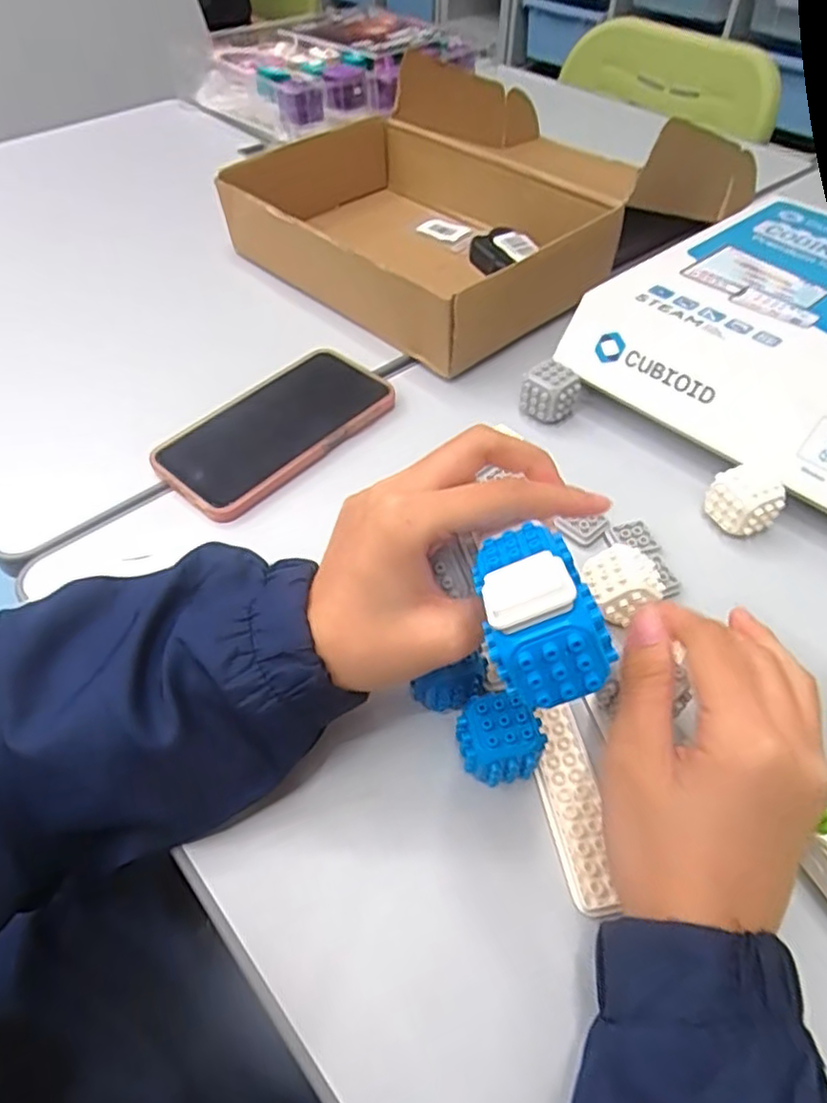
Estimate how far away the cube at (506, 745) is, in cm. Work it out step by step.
Edges: (500, 691), (500, 785)
True size: about 4.3 cm
Size in the image = 785 - 691 = 94 px
Focal length: about 650 px
Depth = focal length * true size / size in the image = 650 * 4.3 / 94 = 29.7 cm
